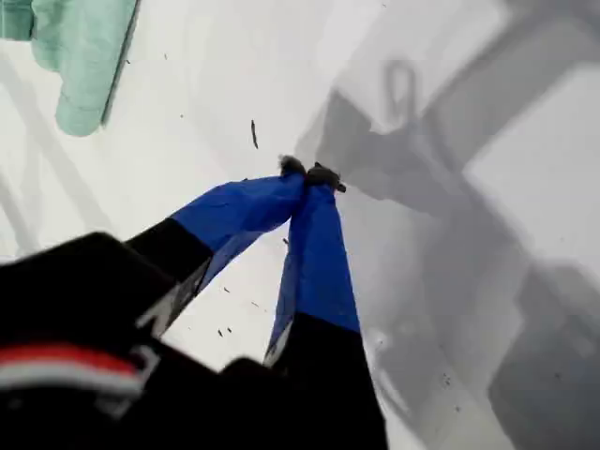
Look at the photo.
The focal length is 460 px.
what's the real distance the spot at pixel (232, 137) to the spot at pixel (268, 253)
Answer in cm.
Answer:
5.2 cm
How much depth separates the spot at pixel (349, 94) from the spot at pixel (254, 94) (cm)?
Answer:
3.0 cm
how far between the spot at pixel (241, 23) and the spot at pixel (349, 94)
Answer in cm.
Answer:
5.6 cm
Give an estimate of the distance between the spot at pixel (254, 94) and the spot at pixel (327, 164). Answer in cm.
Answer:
4.3 cm
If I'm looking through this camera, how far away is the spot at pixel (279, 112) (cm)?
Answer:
17.1 cm
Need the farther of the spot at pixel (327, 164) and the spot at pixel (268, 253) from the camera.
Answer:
The spot at pixel (268, 253)
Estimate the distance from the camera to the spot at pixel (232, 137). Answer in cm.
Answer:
19.4 cm
